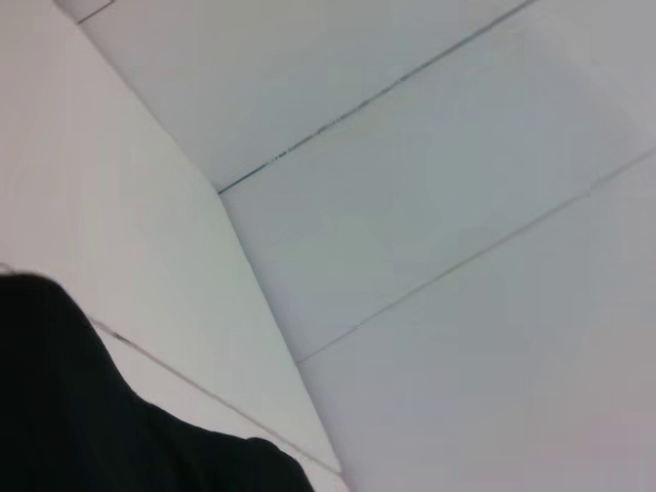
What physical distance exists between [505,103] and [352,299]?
423mm

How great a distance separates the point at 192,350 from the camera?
0.56 m

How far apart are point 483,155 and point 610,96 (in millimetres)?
209

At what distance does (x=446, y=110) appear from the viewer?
1.08 meters

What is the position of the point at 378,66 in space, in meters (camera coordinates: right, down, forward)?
(0.102, -0.327, 1.111)

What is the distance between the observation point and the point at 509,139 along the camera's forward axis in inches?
39.38

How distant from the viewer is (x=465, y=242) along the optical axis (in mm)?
926

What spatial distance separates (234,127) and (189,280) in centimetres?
47.4

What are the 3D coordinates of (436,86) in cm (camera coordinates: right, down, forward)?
(20.4, -29.1, 111.3)

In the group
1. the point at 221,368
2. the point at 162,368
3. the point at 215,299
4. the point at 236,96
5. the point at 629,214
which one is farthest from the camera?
the point at 236,96

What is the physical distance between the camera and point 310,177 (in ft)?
3.63

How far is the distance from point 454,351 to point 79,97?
558mm

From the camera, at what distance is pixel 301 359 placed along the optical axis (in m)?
0.93

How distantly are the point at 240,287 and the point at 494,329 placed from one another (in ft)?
1.16

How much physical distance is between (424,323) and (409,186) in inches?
9.83

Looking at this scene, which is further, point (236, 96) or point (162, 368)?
point (236, 96)

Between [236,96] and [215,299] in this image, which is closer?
[215,299]

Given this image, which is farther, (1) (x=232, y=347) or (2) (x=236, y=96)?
(2) (x=236, y=96)

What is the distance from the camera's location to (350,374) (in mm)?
887

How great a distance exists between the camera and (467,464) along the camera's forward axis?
2.510ft

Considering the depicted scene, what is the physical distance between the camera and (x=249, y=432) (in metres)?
0.57

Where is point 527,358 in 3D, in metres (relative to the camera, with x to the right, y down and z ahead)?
(0.264, 0.138, 0.803)

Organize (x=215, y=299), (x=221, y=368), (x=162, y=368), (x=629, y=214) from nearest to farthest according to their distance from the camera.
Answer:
(x=162, y=368)
(x=221, y=368)
(x=215, y=299)
(x=629, y=214)
